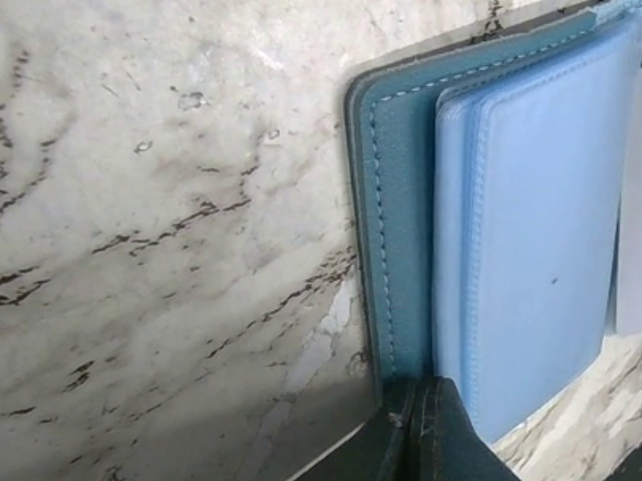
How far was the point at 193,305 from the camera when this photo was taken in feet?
0.358

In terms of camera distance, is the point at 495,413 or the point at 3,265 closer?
the point at 3,265

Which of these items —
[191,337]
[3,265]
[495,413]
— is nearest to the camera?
[3,265]

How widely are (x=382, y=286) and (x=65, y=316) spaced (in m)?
0.054

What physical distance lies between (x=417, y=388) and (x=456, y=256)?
0.088 ft

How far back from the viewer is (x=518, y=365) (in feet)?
0.516

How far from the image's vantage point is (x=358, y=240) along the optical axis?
0.411 feet

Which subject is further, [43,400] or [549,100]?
[549,100]

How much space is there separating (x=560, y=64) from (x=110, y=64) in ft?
0.260

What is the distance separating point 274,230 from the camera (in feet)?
0.371

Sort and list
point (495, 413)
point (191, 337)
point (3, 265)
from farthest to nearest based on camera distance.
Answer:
point (495, 413) → point (191, 337) → point (3, 265)

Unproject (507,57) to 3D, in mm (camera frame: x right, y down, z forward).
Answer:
(34, -33, 123)

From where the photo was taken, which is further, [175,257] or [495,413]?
[495,413]

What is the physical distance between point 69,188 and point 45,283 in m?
0.013

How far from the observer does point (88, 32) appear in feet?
0.283

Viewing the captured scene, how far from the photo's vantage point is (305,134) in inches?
4.32

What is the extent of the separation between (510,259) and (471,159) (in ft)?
0.096

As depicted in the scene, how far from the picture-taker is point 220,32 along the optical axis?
9.5 cm

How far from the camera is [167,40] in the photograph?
0.092 metres

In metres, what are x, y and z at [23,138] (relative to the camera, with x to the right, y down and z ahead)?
(-0.033, -0.011, 0.086)

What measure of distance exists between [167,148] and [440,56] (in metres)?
0.047

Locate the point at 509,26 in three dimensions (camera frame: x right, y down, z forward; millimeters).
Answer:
(35, -40, 128)

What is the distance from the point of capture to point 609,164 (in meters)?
0.150
